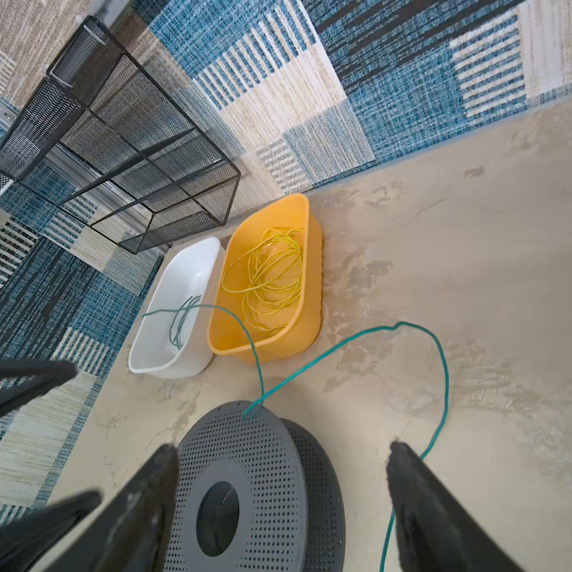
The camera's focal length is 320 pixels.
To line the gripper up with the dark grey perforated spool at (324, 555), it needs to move 3.9 centimetres right.
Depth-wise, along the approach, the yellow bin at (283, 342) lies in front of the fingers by 25.2 centimetres.
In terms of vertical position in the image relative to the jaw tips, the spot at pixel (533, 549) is further down.
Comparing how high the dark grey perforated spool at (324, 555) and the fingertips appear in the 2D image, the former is lower.
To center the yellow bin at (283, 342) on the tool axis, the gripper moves 0.4 centimetres right and 14.6 centimetres down.
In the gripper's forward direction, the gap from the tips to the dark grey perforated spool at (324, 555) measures 9.2 centimetres.
